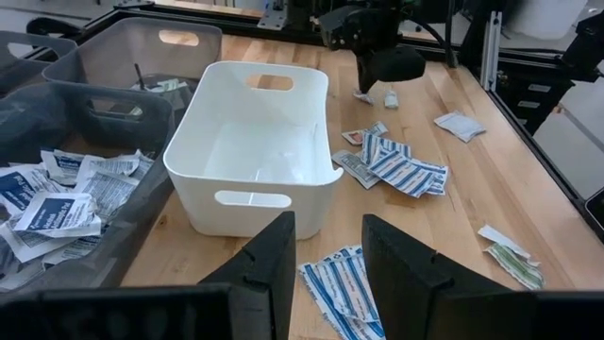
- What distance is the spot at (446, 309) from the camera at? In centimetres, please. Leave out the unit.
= 5.6
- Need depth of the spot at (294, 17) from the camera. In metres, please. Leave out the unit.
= 0.614
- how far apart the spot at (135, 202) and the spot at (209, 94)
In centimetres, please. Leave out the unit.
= 15.0
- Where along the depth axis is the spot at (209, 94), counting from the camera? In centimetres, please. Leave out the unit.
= 34.2
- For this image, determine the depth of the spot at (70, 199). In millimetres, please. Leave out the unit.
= 242
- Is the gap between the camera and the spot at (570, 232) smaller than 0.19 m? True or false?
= false
